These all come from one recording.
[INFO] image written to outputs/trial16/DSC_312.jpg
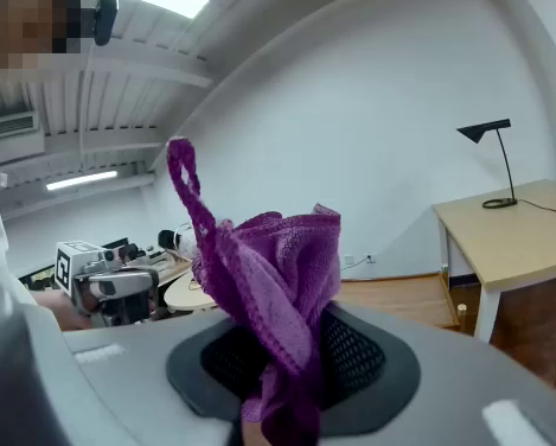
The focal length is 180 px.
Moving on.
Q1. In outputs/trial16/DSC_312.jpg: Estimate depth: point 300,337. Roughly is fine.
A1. ~8 centimetres

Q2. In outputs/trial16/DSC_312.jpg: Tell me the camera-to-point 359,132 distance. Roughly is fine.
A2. ~119 centimetres

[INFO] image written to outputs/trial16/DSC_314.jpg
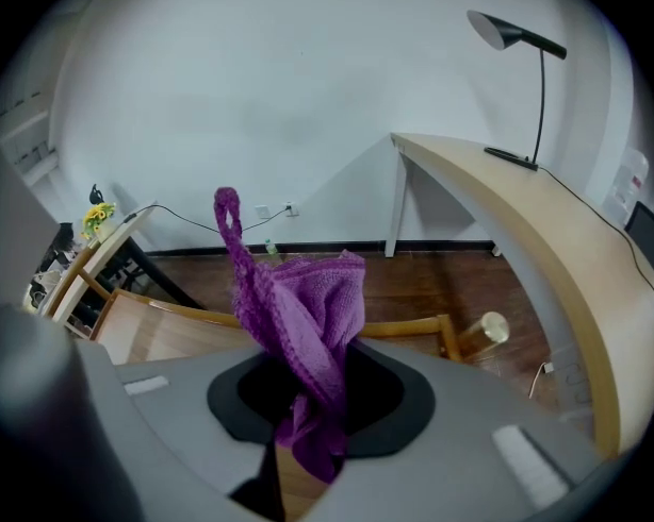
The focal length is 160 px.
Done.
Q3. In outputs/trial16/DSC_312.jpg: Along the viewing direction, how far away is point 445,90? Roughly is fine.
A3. ~71 centimetres

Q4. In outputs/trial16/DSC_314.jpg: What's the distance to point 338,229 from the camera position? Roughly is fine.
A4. ~102 centimetres

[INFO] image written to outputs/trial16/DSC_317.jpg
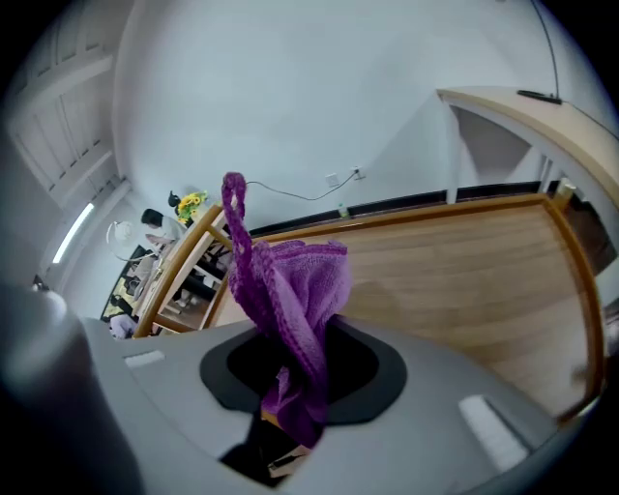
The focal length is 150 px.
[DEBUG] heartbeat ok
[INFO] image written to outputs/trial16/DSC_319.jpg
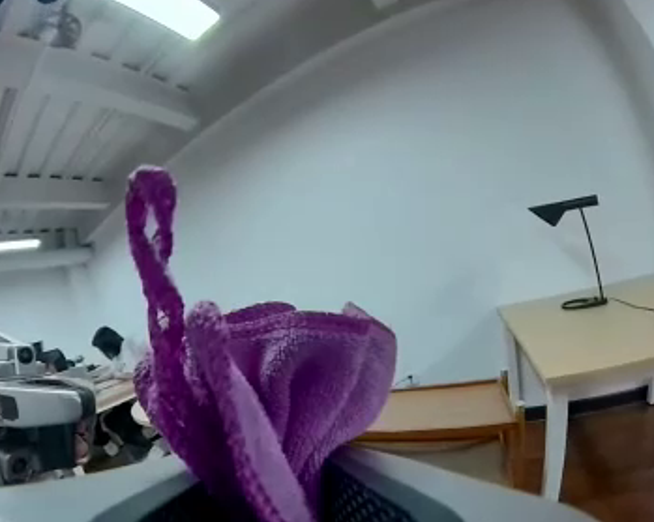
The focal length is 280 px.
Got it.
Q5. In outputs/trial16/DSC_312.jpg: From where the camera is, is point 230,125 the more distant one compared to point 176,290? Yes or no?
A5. Yes

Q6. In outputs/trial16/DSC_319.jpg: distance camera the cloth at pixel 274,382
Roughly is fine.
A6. ~8 centimetres

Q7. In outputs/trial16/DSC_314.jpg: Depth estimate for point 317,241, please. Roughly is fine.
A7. ~112 centimetres

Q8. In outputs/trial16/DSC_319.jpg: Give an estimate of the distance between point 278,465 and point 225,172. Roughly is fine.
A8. ~247 centimetres

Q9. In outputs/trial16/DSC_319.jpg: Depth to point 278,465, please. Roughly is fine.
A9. ~6 centimetres

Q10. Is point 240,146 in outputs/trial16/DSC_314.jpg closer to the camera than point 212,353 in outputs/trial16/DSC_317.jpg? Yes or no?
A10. No

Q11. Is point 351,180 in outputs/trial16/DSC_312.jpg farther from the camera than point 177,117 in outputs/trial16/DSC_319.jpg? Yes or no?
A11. No

